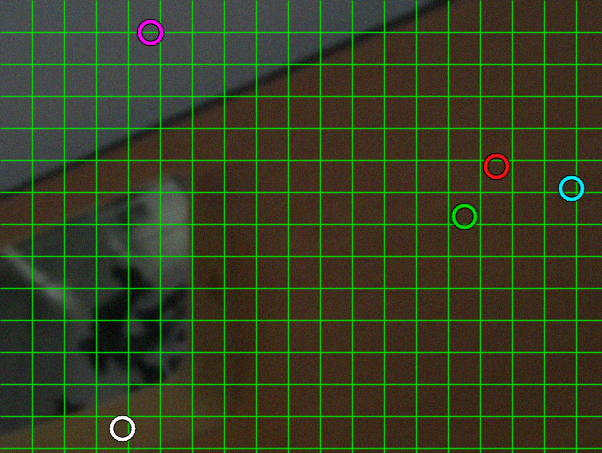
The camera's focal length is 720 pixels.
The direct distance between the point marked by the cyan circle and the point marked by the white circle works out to 301 millimeters.
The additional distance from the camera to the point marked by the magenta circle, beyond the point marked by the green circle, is 187 millimeters.
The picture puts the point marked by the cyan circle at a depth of 436 millimeters.
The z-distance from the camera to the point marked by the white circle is 418 millimeters.
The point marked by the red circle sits 471 millimeters from the camera.
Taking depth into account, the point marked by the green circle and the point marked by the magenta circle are 343 millimeters apart.
